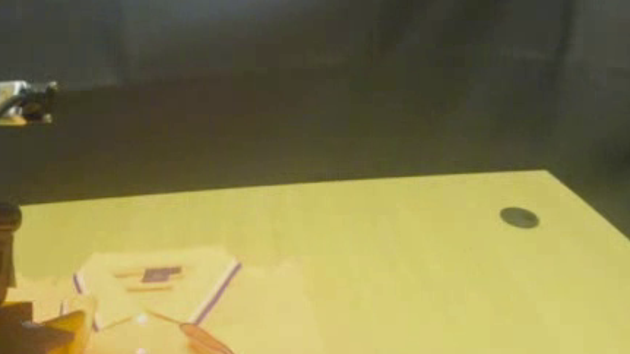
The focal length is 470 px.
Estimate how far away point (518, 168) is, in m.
0.66
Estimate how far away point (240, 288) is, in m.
0.45
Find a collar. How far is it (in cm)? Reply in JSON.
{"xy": [168, 283], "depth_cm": 45.6}
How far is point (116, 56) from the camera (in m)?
0.55
